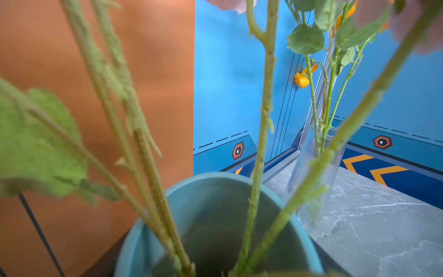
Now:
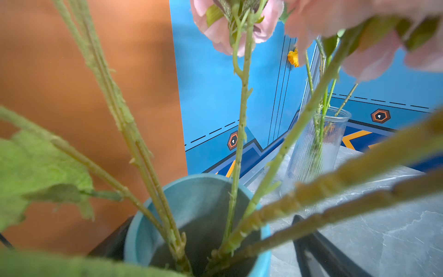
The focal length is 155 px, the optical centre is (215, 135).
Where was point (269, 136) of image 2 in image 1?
[272, 151]
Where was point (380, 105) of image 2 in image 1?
[382, 132]
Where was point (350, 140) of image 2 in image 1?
[352, 163]
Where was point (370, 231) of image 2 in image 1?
[366, 253]
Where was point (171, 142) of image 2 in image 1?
[182, 145]
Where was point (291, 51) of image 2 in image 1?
[297, 73]
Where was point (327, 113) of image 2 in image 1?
[329, 133]
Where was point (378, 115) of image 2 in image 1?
[380, 141]
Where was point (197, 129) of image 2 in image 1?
[206, 136]
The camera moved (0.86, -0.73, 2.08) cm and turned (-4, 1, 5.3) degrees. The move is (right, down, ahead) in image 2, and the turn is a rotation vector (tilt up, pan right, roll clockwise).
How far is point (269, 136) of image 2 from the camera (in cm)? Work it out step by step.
In image 1: (272, 151)
Lens distortion: small
Corrected for the turn = (272, 151) rotated by (4, -1, -5.3) degrees = (269, 135)
Parallax in y = 135 − 136 = -1 px, too small to triangulate
Depth ≈ 51.4 cm
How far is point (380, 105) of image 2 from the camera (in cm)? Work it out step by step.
In image 1: (382, 132)
Lens distortion: small
Corrected for the turn = (382, 132) rotated by (4, -1, -5.3) degrees = (376, 106)
Parallax in x = 376 − 380 = -4 px, too small to triangulate
Depth ≈ 51.0 cm
